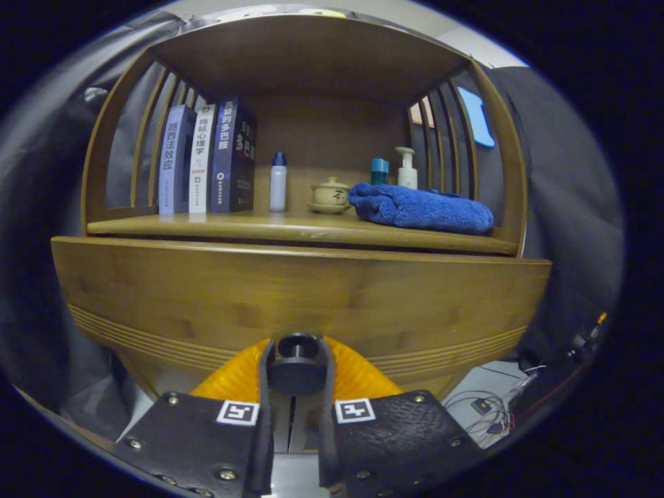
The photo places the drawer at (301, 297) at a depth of 13.8 centimetres.
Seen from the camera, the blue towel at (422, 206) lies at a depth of 23.3 centimetres.
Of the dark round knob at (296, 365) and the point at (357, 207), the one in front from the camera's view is the dark round knob at (296, 365).
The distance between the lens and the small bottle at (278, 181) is 40.3 centimetres.
